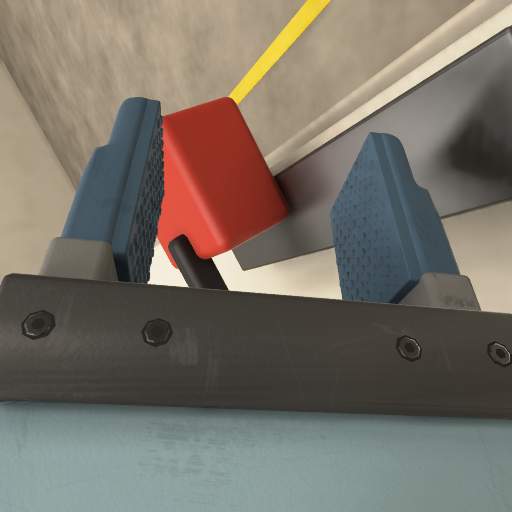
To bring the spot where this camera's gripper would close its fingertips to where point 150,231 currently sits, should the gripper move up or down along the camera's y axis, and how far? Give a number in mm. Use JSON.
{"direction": "down", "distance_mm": 23}

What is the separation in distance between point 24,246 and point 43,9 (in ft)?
7.49

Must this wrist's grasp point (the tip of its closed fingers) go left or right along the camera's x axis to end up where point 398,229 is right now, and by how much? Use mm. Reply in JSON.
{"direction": "right", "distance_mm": 34}

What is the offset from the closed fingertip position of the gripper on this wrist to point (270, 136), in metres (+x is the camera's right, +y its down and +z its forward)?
(0.053, -0.410, 1.318)

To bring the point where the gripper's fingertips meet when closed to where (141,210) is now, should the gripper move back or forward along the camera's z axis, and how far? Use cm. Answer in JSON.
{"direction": "back", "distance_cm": 3.8}

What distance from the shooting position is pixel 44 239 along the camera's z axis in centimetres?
409.6

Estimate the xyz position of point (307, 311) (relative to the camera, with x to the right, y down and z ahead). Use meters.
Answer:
(0.009, 0.010, 0.070)

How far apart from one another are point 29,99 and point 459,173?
4839mm

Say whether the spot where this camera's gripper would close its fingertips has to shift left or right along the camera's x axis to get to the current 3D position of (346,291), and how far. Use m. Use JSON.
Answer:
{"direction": "right", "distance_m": 0.027}

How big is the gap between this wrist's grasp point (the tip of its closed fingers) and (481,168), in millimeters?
76

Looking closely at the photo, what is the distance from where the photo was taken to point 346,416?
63 mm

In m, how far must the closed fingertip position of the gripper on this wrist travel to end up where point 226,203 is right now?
0.07

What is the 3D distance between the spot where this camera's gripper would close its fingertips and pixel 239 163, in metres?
0.08

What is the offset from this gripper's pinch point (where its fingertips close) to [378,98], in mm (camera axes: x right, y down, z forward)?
(58, -45, 59)

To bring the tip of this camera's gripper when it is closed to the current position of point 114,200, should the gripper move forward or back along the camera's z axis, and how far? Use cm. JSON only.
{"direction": "back", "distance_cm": 4.4}

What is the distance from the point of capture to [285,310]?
2.72 inches

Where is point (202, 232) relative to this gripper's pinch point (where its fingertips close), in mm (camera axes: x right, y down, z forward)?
(-29, 17, 79)

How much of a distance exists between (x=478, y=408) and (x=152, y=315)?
5.6cm

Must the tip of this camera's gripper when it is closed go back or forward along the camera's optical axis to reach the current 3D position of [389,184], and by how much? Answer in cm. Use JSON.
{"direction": "back", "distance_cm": 2.4}

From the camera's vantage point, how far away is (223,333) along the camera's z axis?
6.5cm
